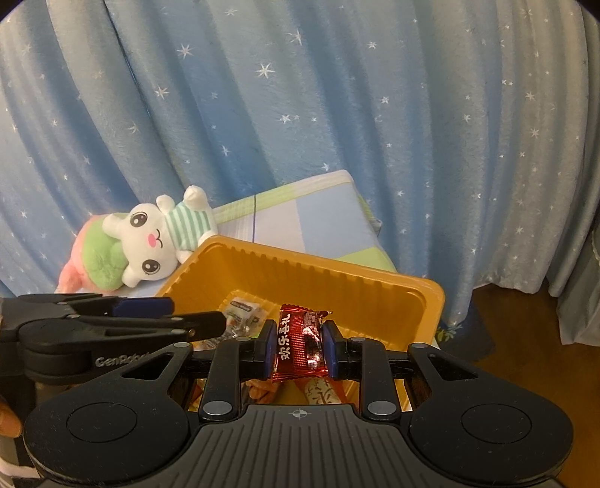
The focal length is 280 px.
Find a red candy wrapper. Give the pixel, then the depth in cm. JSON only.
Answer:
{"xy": [300, 340], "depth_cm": 13.7}

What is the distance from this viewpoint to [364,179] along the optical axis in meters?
0.65

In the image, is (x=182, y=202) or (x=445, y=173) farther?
(x=445, y=173)

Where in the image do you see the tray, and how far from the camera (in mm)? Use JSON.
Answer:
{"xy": [319, 268], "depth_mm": 245}

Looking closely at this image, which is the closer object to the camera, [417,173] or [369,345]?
[369,345]

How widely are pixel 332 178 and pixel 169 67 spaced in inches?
15.44

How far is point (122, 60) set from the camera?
35.3 centimetres

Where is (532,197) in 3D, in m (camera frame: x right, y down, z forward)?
(0.777, -0.209, 0.681)

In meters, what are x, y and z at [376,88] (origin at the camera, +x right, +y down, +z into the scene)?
(0.162, -0.362, 0.497)

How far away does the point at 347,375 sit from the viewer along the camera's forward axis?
0.10 meters

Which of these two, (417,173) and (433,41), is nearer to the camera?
(433,41)

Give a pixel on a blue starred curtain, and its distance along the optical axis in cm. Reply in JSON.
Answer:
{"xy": [300, 113], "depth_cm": 47.1}

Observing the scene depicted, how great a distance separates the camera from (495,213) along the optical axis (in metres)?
0.77

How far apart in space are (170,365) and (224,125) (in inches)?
22.96

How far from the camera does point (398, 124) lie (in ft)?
1.81

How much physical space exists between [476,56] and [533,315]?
1.03 metres

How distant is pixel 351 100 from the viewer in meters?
0.52

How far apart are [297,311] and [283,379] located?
1.45 inches

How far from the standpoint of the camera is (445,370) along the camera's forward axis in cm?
7.5

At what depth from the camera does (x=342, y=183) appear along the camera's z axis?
46.9 cm
